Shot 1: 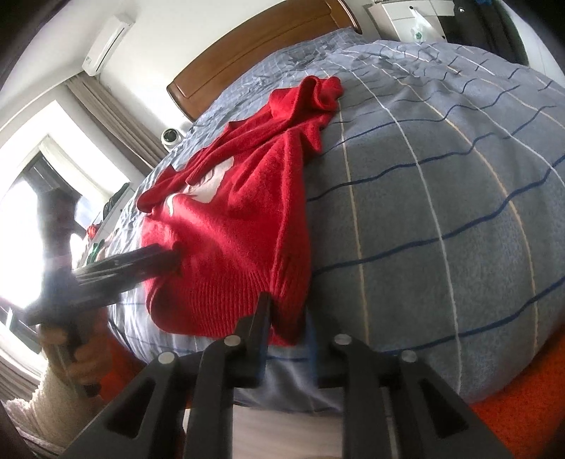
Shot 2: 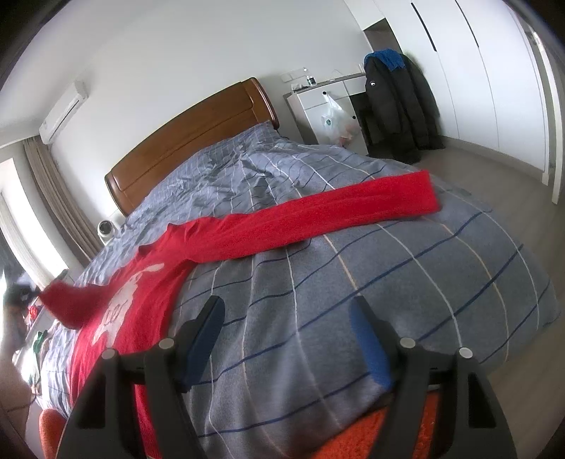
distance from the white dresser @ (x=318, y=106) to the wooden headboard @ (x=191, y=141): 1.154 m
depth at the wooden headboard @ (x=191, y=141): 1.705 m
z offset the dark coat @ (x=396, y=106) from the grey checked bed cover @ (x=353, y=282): 1.143 m
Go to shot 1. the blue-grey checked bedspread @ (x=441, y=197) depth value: 0.098 m
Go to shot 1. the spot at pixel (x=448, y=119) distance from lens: 0.119 m
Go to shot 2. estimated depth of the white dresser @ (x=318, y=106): 1.447 m
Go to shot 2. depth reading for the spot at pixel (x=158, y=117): 1.624 m
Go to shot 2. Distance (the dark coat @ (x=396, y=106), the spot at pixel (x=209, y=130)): 1.594 m
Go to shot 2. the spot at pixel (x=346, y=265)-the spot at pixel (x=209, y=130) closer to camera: the spot at pixel (x=346, y=265)
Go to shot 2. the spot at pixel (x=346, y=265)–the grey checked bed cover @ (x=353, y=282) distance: 0.022 m
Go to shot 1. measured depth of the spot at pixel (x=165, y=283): 0.170 m
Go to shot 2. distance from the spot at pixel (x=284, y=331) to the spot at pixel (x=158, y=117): 2.327 m
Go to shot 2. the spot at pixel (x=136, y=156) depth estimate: 1.660 m
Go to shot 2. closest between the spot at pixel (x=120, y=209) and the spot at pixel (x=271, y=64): the spot at pixel (x=271, y=64)
